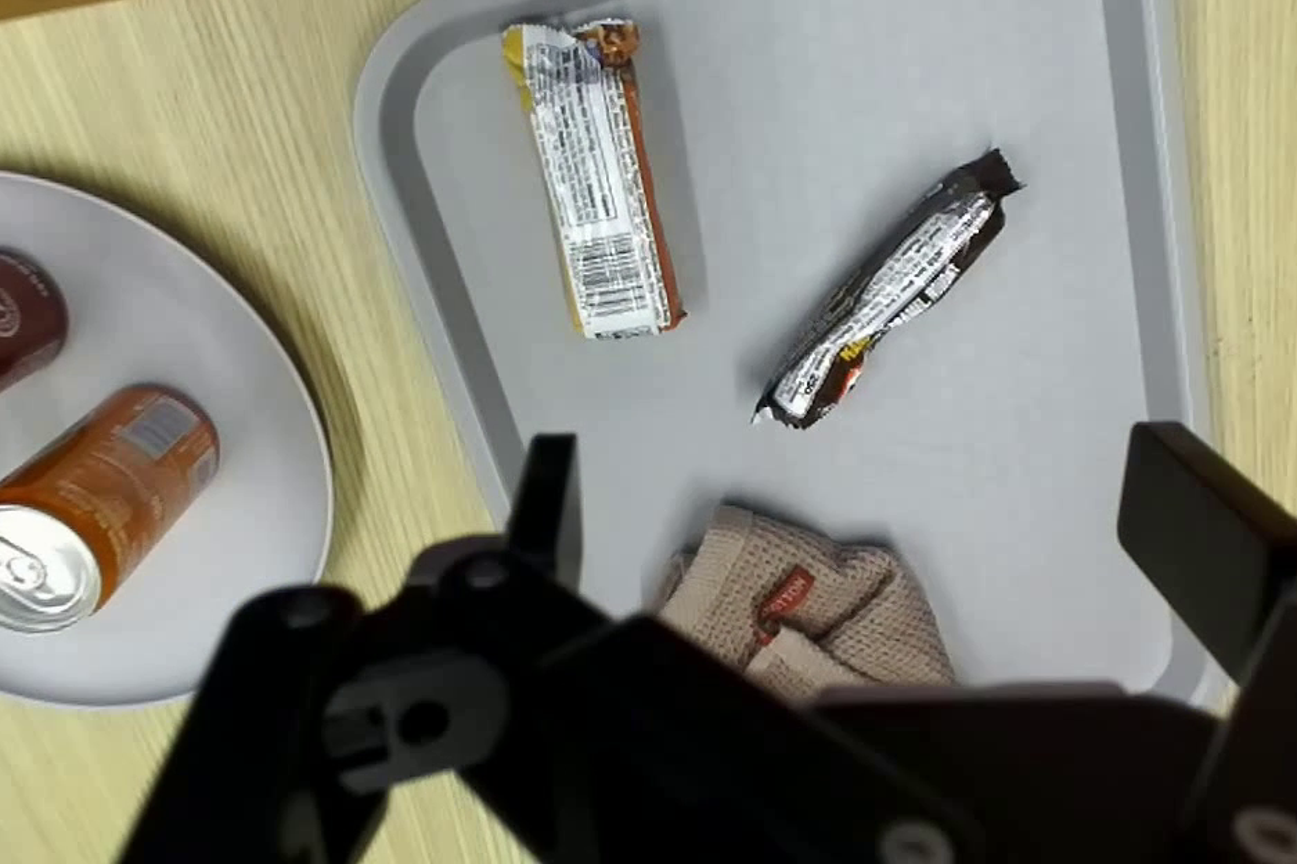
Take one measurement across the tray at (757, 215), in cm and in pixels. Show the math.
True size ≈ 30.8 cm
Edges: (421, 332), (1196, 272)
Apparent size = √((1196 − 421)² + (332 − 272)²) = 777 px
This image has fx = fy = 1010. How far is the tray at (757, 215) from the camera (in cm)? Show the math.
Distance = focal length × true size ÷ apparent size = 1010 × 30.8 ÷ 777 = 40.0 cm
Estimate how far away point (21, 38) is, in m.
0.394
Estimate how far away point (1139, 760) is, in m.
0.084
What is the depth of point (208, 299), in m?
0.424
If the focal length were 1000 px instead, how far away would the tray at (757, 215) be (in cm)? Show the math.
Distance = focal length × true size ÷ apparent size = 1000 × 30.8 ÷ 777 = 39.6 cm
